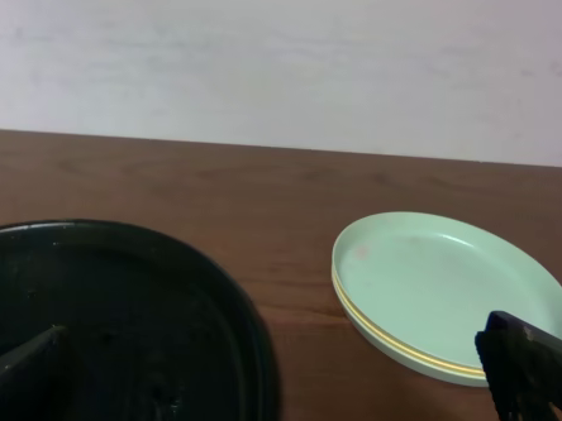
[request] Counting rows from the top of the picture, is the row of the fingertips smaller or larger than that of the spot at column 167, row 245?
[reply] Larger.
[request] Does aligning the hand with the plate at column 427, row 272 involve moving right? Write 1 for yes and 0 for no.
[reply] 1
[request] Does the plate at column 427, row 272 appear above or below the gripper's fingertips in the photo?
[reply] Above.
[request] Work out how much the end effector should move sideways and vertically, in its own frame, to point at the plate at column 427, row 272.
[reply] 14.1 cm right, 13.6 cm down.
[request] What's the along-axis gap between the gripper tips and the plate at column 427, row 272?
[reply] 23.5 cm forward.
